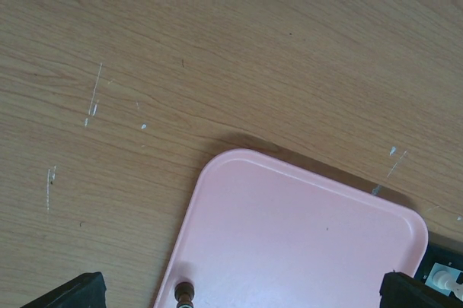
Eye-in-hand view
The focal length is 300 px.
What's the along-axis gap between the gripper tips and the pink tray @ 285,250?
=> It's 141 millimeters.
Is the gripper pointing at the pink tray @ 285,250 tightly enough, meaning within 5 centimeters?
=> Nope.
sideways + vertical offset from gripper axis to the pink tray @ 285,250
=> Move the gripper 37 millimeters right and 91 millimeters down.
